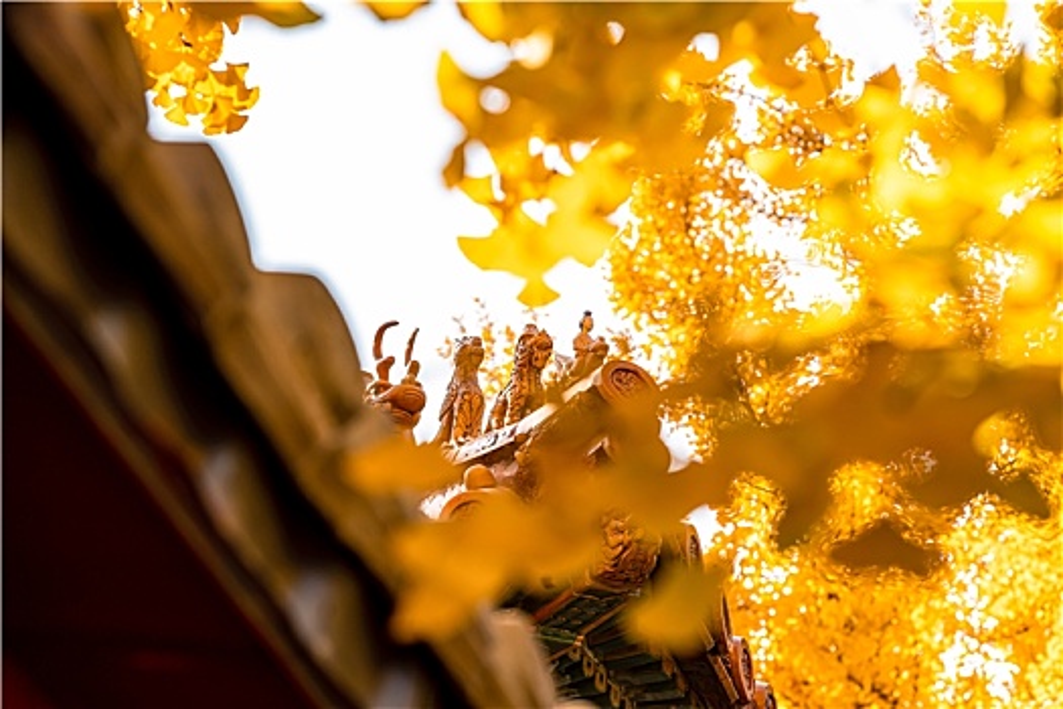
Report the depth value at the yellow ginkgo leaf at [399, 468]. No need to be exact. Depth: 1108 mm.
